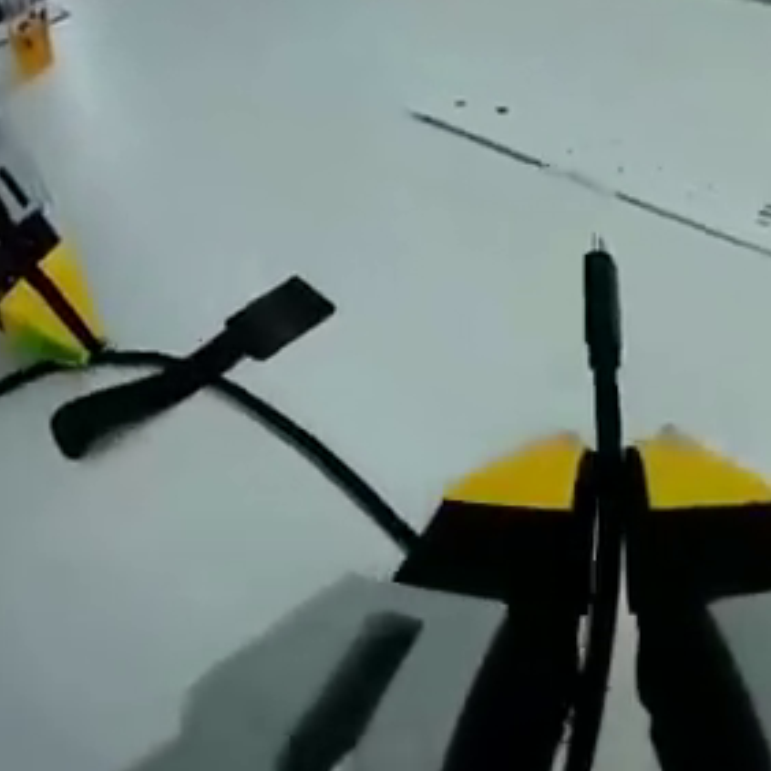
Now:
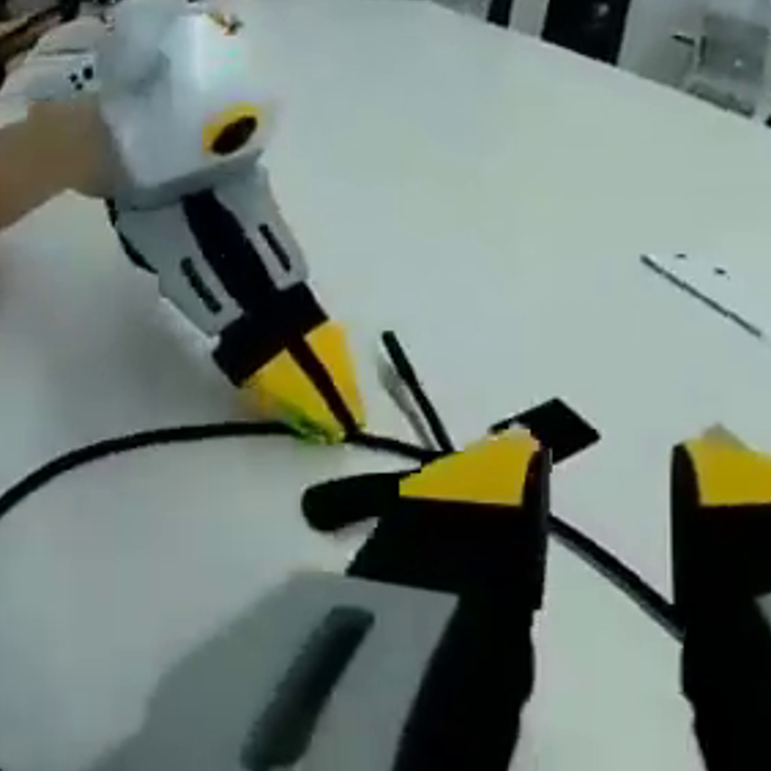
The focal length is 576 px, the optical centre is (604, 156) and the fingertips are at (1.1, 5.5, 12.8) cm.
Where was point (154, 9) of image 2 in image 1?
out of view
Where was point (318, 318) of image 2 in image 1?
[52, 242]
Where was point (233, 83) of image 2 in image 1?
out of view
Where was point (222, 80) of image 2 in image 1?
out of view
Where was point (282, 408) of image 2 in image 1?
[31, 338]
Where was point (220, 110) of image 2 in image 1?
out of view
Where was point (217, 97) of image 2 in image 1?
out of view
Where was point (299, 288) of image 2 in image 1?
[34, 218]
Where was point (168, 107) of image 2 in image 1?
out of view
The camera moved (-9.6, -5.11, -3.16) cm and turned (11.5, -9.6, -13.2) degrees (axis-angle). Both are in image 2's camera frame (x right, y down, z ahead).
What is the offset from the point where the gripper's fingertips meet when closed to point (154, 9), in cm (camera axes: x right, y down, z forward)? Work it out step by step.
Match in image 1: out of view, so can't triangulate
Depth: about 16.4 cm
Right of the camera: about -17.1 cm
Down from the camera: about -5.6 cm
From the fingertips = (right, down, depth) - fingertips = (-17.1, -5.6, 16.4) - (1.1, 5.5, 12.8) = (-18.2, -11.1, 3.6) cm
If I closed now, would that point be between the fingertips? no
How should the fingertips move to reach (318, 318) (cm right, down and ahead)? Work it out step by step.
Match in image 1: (52, 242)
Lens distortion: too large to triangulate
Depth: about 22.9 cm
Right of the camera: about -12.8 cm
Down from the camera: about 7.3 cm
From the fingertips = (right, down, depth) - fingertips = (-12.8, 7.3, 22.9) - (1.1, 5.5, 12.8) = (-13.9, 1.8, 10.1) cm
If I closed now, would that point be between the fingertips? no
